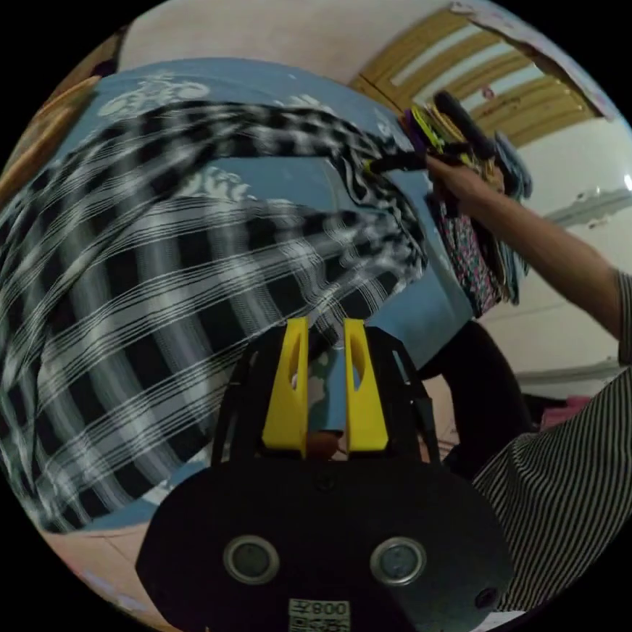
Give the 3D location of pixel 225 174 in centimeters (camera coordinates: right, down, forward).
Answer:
(-14.1, -21.9, 25.5)

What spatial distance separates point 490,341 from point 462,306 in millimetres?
145

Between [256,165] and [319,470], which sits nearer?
[319,470]

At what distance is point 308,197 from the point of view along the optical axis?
31.7 centimetres

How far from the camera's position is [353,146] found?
0.420 m

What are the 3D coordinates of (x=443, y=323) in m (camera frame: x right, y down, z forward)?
(0.310, 0.015, 0.436)

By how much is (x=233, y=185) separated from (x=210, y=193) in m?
0.039

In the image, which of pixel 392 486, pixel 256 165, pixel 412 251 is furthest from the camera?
pixel 412 251

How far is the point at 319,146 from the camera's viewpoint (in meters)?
0.368

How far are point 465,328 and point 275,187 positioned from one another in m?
0.610

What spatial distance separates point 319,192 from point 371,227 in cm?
11.7

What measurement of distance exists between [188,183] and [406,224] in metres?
0.436

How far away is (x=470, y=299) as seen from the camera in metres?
0.521

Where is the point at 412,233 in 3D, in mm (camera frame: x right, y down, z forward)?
(222, -197, 425)

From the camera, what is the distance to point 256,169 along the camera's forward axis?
0.285 metres

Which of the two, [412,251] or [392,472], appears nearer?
[392,472]

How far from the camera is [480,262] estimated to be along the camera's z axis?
614 millimetres

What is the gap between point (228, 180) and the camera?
10.03 inches

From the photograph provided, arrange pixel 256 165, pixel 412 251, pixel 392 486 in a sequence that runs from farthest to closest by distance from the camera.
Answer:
pixel 412 251 > pixel 256 165 > pixel 392 486

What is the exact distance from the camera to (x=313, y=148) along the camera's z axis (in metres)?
0.357

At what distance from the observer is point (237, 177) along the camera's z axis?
264 mm

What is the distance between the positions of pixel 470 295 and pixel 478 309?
0.059m

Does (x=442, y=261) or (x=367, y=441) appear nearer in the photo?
(x=367, y=441)
